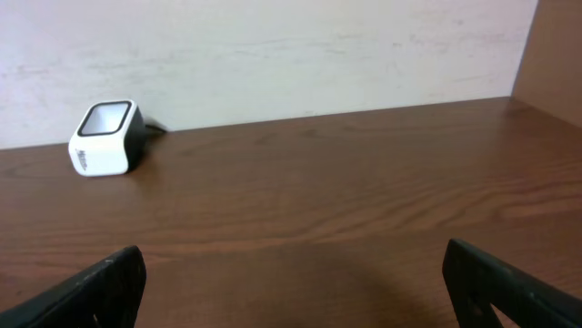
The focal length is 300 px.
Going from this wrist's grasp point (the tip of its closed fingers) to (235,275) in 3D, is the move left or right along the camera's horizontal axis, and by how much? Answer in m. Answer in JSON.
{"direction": "left", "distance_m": 0.052}

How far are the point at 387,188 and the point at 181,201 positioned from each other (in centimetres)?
27.6

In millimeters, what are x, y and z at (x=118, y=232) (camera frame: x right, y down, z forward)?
(-205, 85, 354)

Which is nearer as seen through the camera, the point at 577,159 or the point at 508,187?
the point at 508,187

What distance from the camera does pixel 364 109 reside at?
2.048 feet

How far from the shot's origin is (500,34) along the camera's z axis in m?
0.576

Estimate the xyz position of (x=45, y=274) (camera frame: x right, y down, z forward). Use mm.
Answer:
(-255, 117, 306)

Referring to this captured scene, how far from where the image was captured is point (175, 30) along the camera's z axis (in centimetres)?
51.7

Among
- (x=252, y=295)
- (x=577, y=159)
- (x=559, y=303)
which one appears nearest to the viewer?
(x=559, y=303)

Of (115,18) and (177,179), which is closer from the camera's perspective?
(177,179)

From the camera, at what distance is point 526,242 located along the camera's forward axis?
29.7cm

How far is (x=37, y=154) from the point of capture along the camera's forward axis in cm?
55.1

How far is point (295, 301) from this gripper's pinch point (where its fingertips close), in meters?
0.188

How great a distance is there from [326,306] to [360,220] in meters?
0.115

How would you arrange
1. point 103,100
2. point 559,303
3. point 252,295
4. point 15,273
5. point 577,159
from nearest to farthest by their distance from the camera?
point 559,303 < point 252,295 < point 15,273 < point 577,159 < point 103,100

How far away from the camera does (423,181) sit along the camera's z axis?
0.396m

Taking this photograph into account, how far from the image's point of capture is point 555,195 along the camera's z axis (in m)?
0.355

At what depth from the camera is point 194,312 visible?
0.846 feet

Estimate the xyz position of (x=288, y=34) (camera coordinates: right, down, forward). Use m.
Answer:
(0.001, -0.235, 0.539)

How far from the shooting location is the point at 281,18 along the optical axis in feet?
1.721

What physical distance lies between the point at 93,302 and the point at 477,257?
0.099 meters

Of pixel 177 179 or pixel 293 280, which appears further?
pixel 177 179

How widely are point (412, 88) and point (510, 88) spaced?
8.82 inches

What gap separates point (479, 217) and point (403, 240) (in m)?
0.099

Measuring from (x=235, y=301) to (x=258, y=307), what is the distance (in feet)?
0.074

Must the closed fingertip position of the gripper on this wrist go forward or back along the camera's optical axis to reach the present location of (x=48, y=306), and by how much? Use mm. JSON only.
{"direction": "back", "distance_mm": 32}

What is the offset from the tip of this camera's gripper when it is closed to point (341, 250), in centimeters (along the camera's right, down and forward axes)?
(5.6, 5.6, 21.3)
